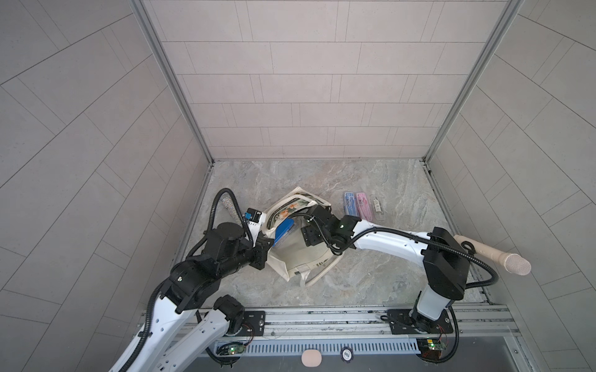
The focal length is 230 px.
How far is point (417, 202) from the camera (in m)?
1.041
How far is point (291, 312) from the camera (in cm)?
76.2
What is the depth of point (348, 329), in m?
0.725
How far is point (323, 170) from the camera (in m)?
1.169
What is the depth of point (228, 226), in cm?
49.5
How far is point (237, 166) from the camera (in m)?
1.176
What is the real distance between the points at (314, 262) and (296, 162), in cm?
58.3
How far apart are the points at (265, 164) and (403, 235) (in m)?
0.839
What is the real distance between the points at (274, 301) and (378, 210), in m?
0.545
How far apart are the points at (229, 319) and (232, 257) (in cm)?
24.7
